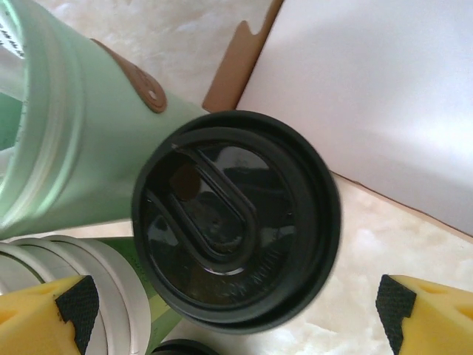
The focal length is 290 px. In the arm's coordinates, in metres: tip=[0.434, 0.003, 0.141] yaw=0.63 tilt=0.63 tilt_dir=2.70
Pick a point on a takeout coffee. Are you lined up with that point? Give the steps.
Takeout coffee: at (236, 222)
Where the gripper would land if lowered vertically: (246, 283)
Offset right in the picture ≈ -0.004 m
Offset up in the picture ≈ 0.022 m
Picture right, in the arm's axes = (cos(yaw), sin(yaw)) = (cos(0.63), sin(0.63)) = (0.808, 0.589)
Picture up, in the arm's axes = (-sin(yaw), cos(yaw)) = (-0.589, 0.808)
Move = offset right × picture right + offset up × picture up = -0.004 × (0.808, 0.589) + 0.022 × (-0.589, 0.808) = (-0.016, 0.015) m
Goal = tip + move = (0.434, 0.003) + (-0.016, 0.015) = (0.418, 0.018) m
Distance to move = √((-0.016)² + 0.015²) = 0.022 m
Lined up (within 0.02 m)? 0.022 ≥ 0.02, so no
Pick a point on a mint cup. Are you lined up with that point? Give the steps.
Mint cup: at (67, 133)
Where the gripper would land if lowered vertically: (246, 283)
Offset right in the picture ≈ -0.062 m
Offset up in the picture ≈ 0.054 m
Picture right, in the arm's axes = (cos(yaw), sin(yaw)) = (cos(0.63), sin(0.63)) = (0.808, 0.589)
Picture up, in the arm's axes = (-sin(yaw), cos(yaw)) = (-0.589, 0.808)
Move = offset right × picture right + offset up × picture up = -0.062 × (0.808, 0.589) + 0.054 × (-0.589, 0.808) = (-0.082, 0.007) m
Goal = tip + move = (0.434, 0.003) + (-0.082, 0.007) = (0.352, 0.010) m
Distance to move = √((-0.082)² + 0.007²) = 0.082 m
Lined up (within 0.02 m)? 0.082 ≥ 0.02, so no
